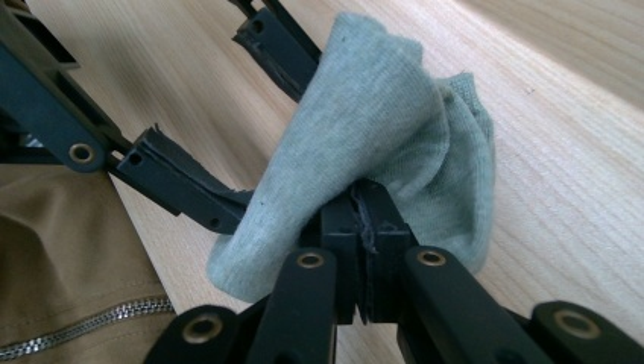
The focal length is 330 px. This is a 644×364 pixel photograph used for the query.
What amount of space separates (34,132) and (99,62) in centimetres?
15.2

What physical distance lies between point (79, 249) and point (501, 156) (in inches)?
8.00

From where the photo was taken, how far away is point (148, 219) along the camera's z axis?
0.494 feet

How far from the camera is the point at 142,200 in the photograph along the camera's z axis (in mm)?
155

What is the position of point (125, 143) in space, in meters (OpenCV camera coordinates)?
(-0.052, -0.010, 0.088)

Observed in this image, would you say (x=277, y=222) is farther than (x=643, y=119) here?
No

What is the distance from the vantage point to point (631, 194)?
10.5cm

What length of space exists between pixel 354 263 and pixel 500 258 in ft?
0.227

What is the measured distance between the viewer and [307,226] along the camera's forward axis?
7.8cm

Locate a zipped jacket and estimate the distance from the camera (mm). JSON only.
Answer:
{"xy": [67, 257], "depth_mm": 170}

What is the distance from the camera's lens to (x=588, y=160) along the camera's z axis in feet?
0.363

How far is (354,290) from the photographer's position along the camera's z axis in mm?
67

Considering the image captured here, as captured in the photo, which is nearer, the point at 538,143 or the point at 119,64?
the point at 538,143

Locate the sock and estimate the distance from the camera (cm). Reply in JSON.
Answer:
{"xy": [372, 114], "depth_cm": 7.7}

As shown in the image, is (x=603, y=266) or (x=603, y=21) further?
(x=603, y=21)

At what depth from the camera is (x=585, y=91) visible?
0.118m

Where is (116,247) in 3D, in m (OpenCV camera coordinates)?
(-0.107, 0.034, 0.170)

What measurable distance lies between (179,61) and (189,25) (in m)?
0.024

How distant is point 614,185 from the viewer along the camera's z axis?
107 millimetres
